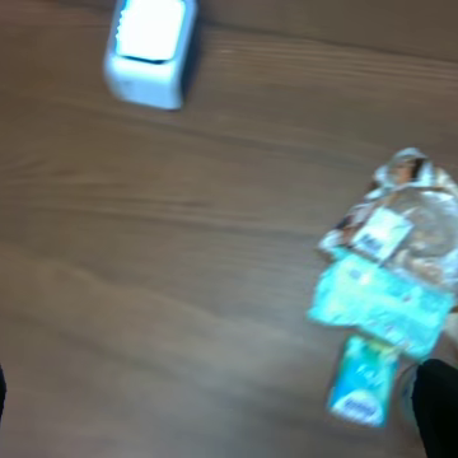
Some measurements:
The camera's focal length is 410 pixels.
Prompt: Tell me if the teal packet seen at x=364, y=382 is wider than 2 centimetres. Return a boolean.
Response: True

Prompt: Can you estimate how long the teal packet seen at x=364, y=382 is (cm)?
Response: 8 centimetres

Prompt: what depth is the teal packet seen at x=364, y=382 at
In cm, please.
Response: 39 centimetres

